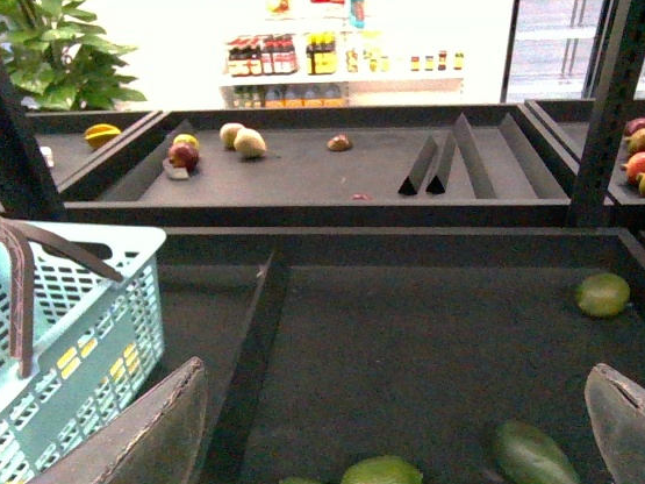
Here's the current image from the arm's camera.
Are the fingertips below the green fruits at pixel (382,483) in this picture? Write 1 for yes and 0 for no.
0
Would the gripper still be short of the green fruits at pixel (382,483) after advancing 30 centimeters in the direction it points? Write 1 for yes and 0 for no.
0
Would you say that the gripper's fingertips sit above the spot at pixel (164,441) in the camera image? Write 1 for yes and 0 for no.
1
